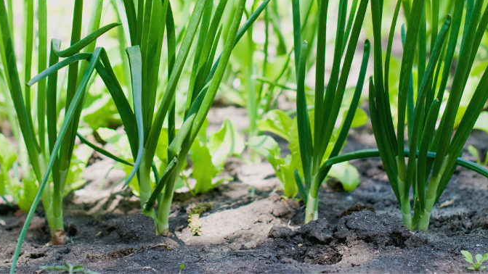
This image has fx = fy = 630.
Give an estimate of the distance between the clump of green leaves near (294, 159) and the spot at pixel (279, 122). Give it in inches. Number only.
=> 1.8
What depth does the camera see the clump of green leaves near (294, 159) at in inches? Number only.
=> 21.4
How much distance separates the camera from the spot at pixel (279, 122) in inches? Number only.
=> 22.7
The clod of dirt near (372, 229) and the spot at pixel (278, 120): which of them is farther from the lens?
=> spot at pixel (278, 120)
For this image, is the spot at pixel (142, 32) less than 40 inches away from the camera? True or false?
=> true
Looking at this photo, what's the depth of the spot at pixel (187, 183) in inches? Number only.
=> 23.4
